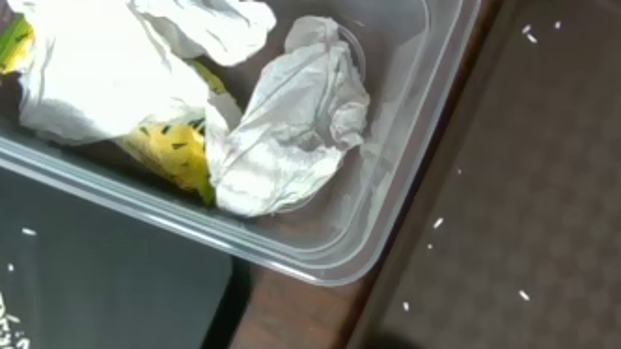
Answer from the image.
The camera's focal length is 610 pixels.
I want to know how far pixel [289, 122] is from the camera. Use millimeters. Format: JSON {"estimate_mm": 267}
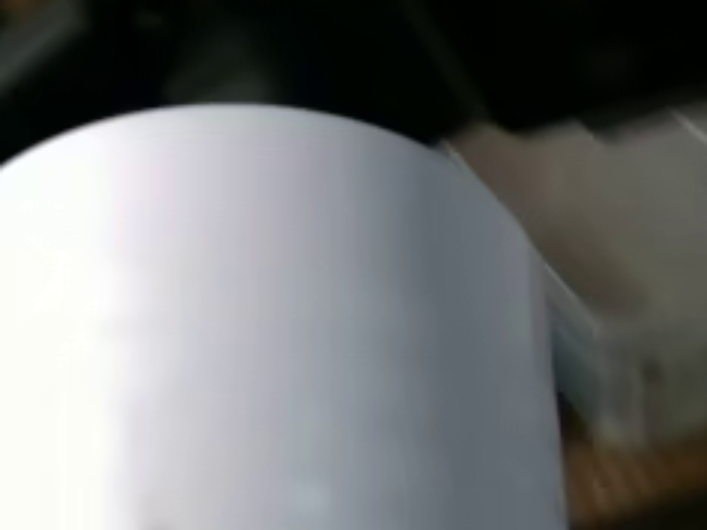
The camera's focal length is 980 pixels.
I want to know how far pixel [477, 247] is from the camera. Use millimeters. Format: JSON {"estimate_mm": 99}
